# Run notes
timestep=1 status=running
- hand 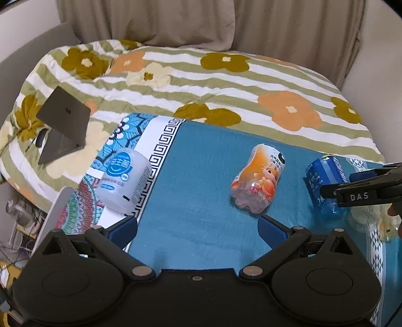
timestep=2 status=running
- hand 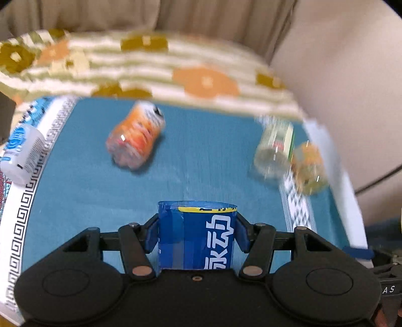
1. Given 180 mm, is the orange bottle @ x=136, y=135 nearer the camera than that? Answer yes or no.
no
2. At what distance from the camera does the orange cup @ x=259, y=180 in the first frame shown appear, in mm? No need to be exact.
221
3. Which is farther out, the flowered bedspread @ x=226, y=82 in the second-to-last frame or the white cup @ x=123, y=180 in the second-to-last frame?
flowered bedspread
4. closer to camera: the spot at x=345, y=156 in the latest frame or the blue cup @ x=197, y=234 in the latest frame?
blue cup @ x=197, y=234 in the latest frame
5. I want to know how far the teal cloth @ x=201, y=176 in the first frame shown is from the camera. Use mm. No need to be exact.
300
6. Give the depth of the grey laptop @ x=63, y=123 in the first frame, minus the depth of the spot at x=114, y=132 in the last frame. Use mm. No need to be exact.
317
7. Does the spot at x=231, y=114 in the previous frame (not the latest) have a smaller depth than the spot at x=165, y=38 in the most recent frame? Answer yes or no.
yes
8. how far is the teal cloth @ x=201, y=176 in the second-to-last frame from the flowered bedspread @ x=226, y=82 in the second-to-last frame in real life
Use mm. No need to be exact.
650
